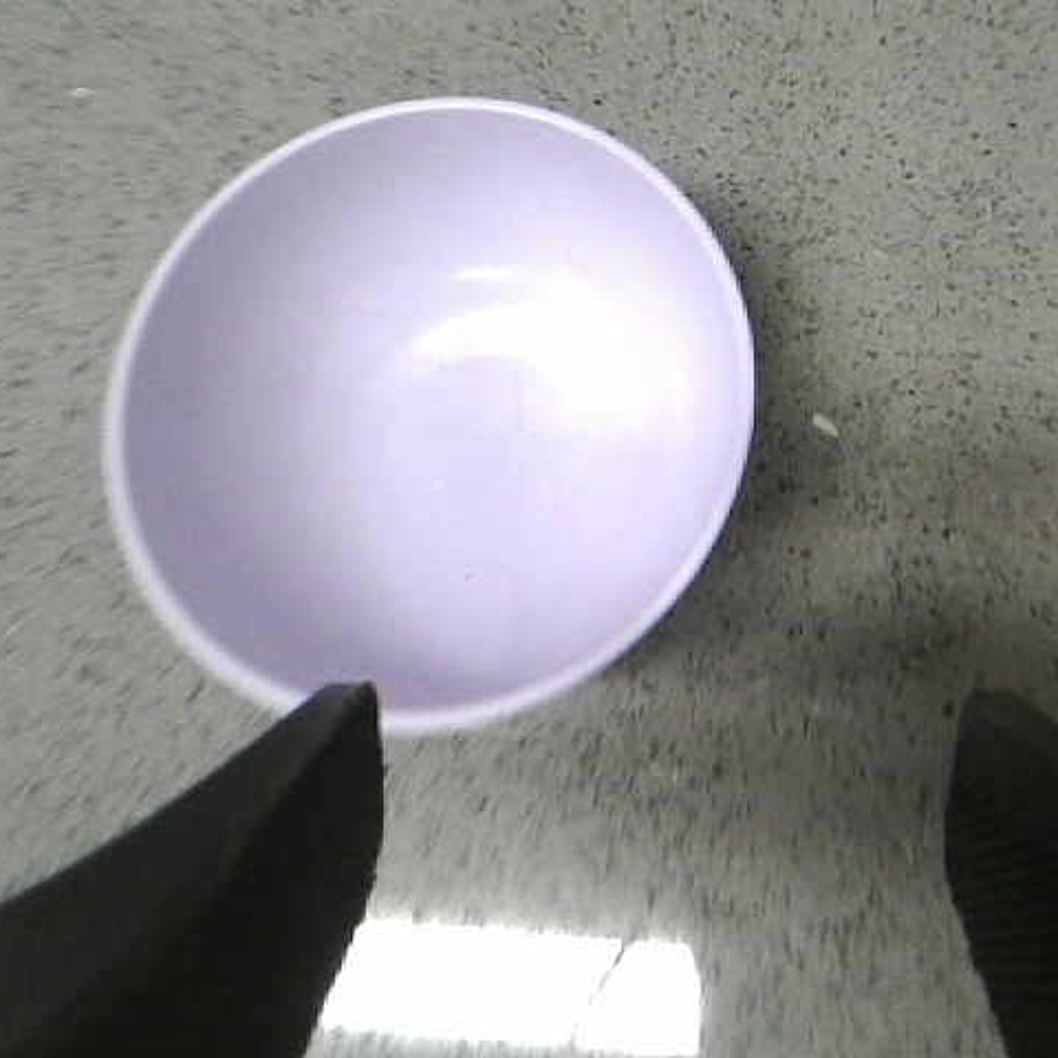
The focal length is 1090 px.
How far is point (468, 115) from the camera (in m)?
0.247
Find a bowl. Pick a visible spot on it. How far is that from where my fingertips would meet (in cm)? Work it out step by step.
Where the fingertips would meet: at (673, 764), depth: about 12.0 cm
Bowl: at (428, 417), depth: about 27.9 cm
Forward = object depth - fingertip depth = 27.9 - 12.0 = 15.9 cm
Right of the fingertips: about -6.2 cm
Down from the fingertips: about -4.9 cm
Straight-line distance = sqrt(forward^2 + right^2 + down^2) = sqrt(15.9^2 + (-6.2)^2 + (-4.9)^2) = 17.8 cm
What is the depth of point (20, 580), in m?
0.286
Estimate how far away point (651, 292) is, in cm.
25.5
